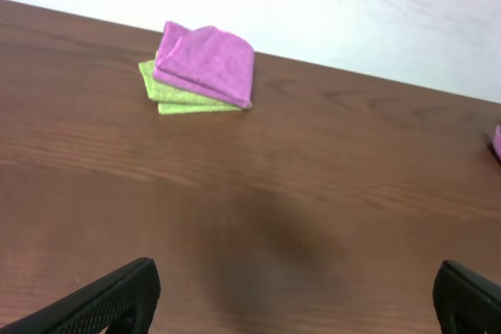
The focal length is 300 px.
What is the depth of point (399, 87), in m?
0.682
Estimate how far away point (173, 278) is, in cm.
33.4
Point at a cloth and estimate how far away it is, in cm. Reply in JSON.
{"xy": [205, 57], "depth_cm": 47.1}
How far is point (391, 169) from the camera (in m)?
0.519
